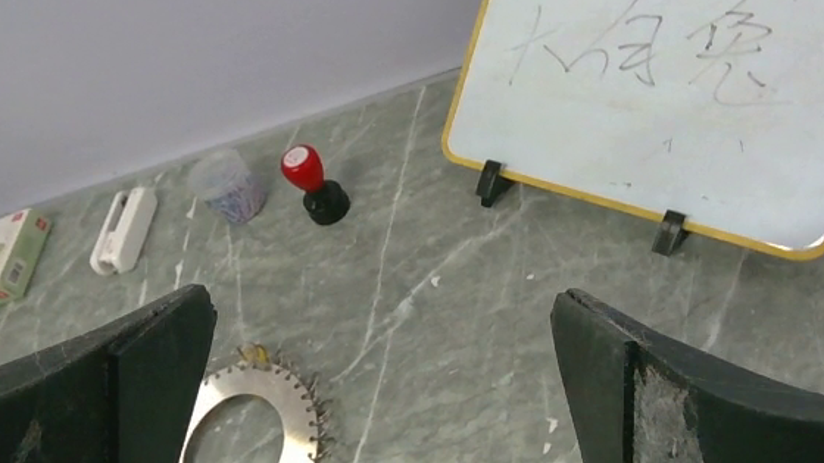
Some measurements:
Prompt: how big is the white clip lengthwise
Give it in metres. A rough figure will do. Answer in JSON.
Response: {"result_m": 0.10}

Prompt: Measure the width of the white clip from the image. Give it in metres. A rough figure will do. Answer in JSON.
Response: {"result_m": 0.05}

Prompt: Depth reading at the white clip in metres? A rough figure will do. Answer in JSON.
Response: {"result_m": 0.59}

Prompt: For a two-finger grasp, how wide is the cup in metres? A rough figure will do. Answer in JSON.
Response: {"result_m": 0.05}

